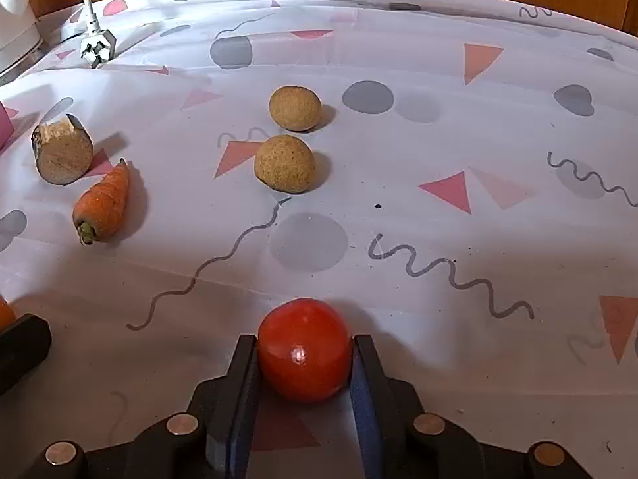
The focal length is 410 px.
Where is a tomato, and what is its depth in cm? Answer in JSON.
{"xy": [304, 348], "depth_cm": 10.8}
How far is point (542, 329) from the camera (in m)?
0.125
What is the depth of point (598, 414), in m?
0.099
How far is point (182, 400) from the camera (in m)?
0.117
